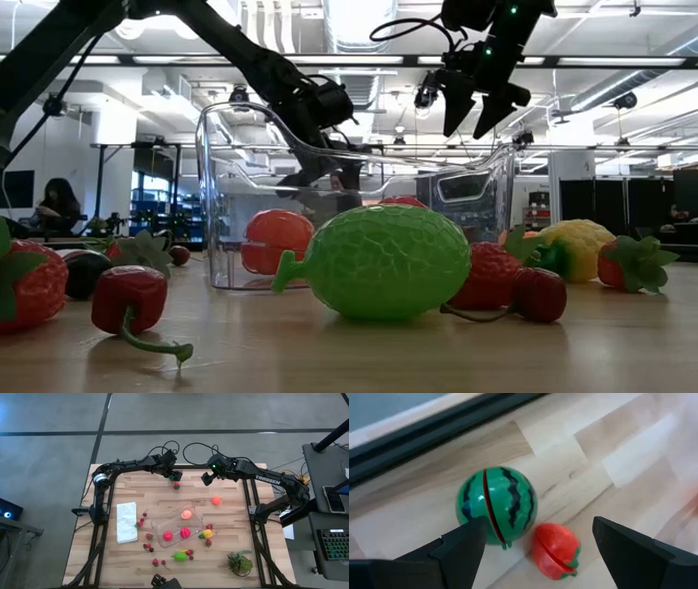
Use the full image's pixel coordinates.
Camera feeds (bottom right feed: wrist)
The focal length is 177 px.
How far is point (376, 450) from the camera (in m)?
0.134
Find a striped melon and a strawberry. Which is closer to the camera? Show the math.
Striped melon: at (496, 504), depth ≈ 11.4 cm
Strawberry: at (555, 550), depth ≈ 14.6 cm
Depths: 11.4 < 14.6
Closer: striped melon
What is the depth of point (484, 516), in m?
0.104
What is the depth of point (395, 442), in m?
0.139
